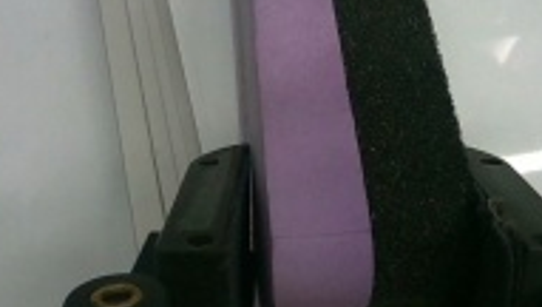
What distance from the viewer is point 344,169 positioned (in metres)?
0.083

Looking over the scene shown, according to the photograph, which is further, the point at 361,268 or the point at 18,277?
the point at 18,277

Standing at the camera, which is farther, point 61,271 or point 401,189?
point 61,271

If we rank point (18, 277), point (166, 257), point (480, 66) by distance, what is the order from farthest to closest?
1. point (480, 66)
2. point (18, 277)
3. point (166, 257)

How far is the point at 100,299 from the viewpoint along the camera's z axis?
0.072 meters

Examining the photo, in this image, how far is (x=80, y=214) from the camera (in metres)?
0.143

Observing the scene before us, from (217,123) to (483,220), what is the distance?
77mm

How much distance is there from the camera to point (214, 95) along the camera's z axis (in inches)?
5.88

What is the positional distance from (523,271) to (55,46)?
0.134m

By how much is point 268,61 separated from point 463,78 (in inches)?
3.29

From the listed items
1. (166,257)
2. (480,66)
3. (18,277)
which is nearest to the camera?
(166,257)

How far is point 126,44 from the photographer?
15.3cm

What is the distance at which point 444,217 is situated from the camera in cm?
8.3

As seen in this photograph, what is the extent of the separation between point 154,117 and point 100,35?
3.9 centimetres

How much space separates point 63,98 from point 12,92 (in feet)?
0.043

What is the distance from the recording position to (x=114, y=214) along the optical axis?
14.3cm

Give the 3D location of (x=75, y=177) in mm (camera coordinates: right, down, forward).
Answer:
(-47, 6, 147)

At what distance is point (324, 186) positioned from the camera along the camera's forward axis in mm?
82

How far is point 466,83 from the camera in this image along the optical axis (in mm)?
155

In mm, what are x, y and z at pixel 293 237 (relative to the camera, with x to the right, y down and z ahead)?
(3, 11, 79)

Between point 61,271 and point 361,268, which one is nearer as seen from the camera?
point 361,268

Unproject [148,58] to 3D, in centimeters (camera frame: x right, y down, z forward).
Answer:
(-3.0, -2.3, 15.1)
